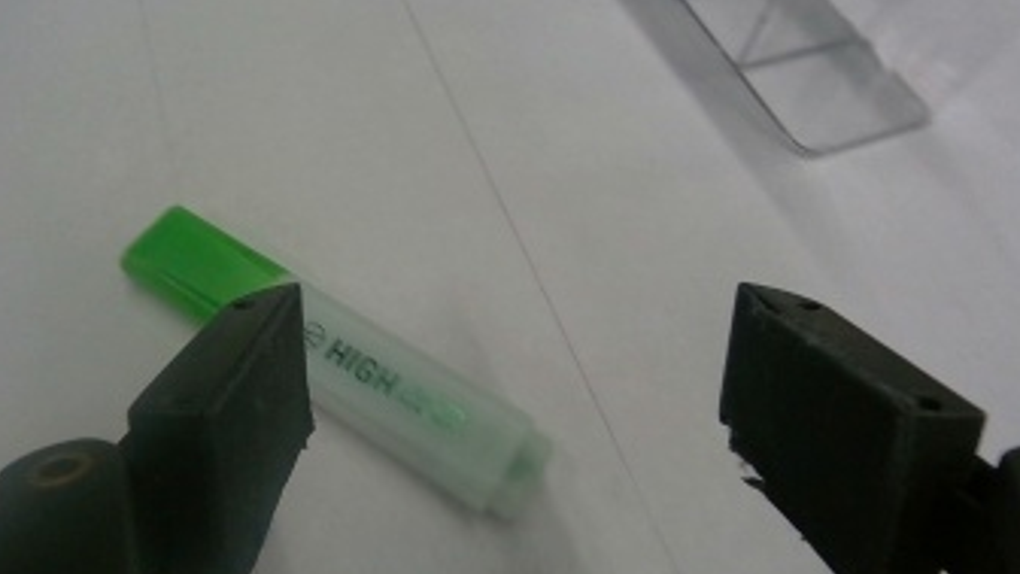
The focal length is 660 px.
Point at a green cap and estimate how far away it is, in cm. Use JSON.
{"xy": [195, 268], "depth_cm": 16.8}
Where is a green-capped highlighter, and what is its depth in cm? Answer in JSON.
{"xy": [465, 438], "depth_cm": 15.1}
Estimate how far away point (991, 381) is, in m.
0.184
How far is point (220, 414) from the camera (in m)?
0.069
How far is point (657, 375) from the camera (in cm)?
17.8
